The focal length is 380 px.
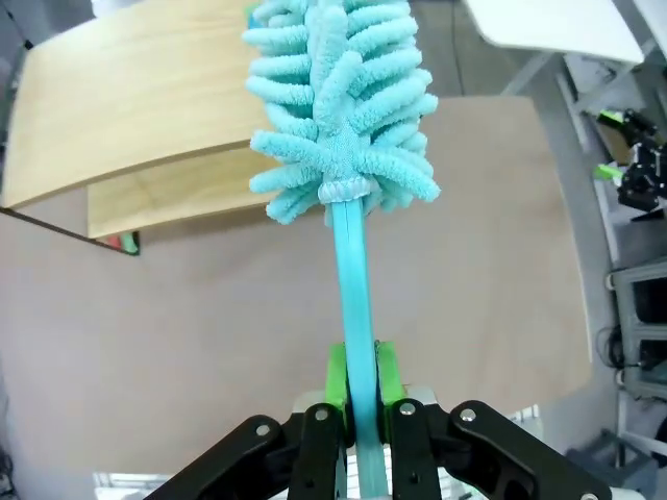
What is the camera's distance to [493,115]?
2.194ft

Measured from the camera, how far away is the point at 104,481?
0.654m

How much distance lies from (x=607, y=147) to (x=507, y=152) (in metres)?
1.664

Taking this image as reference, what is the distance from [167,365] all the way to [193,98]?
18.22 inches

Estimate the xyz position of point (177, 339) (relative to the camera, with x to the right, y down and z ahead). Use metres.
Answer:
(-0.265, 0.138, 0.583)

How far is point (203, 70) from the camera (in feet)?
0.932

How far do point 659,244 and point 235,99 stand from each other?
244.1 cm

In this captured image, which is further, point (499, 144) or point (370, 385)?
point (499, 144)

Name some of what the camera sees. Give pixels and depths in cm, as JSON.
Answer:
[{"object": "top board", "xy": [125, 104], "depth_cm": 27.7}, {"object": "duster", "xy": [344, 126], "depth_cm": 10.3}]

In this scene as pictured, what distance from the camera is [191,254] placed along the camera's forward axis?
60.2 cm

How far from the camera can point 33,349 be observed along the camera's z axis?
0.557 meters

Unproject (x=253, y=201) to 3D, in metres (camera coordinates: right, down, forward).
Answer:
(-0.102, -0.068, 0.455)

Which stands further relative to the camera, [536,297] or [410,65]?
[536,297]

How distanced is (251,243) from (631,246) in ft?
6.704

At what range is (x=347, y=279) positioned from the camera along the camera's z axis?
0.363 feet

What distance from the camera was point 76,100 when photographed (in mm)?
276

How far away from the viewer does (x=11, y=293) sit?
1.856 feet

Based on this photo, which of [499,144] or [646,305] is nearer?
[499,144]
